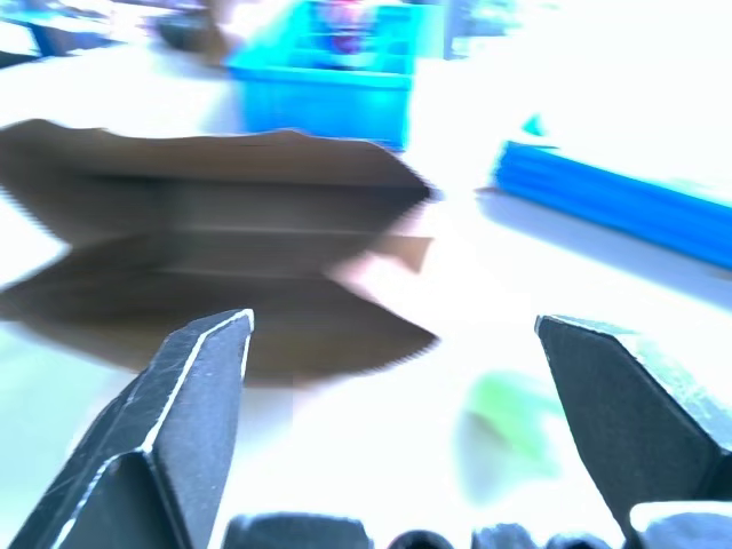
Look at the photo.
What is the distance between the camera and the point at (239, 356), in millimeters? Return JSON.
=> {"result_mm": 94}
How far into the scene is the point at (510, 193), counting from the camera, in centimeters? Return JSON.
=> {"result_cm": 37.0}
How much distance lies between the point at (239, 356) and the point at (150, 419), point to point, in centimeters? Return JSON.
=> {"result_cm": 3.5}
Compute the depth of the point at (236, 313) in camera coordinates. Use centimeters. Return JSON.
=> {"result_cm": 9.6}
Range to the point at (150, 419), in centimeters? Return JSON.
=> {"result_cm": 6.0}
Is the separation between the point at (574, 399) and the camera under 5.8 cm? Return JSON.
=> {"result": false}
